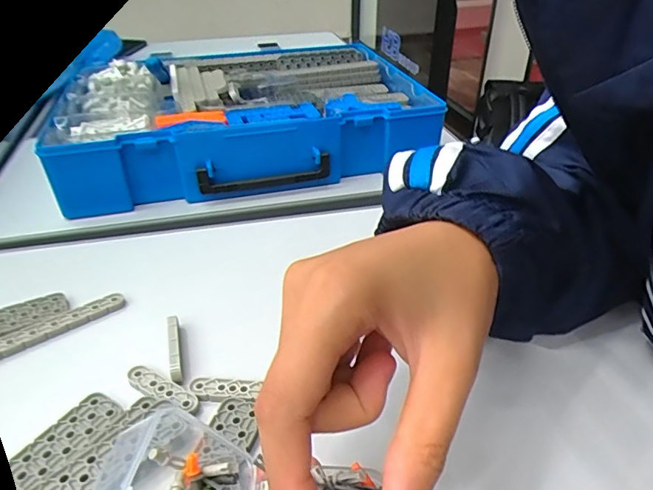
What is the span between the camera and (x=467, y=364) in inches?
6.66

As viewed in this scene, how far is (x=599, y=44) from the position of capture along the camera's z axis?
20.6cm

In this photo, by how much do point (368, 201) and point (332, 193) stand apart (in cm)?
3.7

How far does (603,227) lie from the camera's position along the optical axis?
0.28m

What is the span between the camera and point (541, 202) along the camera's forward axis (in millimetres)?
222

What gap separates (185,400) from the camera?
10.33 inches

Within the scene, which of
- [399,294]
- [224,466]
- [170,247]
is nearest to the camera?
[399,294]

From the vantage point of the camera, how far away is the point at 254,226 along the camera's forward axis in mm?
418

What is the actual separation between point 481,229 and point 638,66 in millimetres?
96

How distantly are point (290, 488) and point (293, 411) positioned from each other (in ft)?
0.08

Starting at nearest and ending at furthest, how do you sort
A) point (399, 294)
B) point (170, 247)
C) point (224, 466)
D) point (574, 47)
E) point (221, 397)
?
point (399, 294) → point (224, 466) → point (574, 47) → point (221, 397) → point (170, 247)

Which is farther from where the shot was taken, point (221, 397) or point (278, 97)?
point (278, 97)

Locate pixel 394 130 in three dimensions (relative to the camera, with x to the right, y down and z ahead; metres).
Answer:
(0.064, -0.108, 0.455)

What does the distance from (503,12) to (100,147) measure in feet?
5.15

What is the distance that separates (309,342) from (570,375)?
20.0 cm

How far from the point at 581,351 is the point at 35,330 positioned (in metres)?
0.34

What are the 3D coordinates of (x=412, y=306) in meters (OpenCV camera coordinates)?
(0.030, 0.021, 0.168)

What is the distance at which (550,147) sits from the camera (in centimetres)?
32.1

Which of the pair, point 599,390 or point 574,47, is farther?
point 599,390

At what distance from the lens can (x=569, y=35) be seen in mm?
211

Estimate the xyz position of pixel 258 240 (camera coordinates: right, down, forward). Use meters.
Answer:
(-0.061, -0.004, 0.434)

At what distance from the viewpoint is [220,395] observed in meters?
0.27

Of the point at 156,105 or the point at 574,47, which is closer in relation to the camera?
the point at 574,47
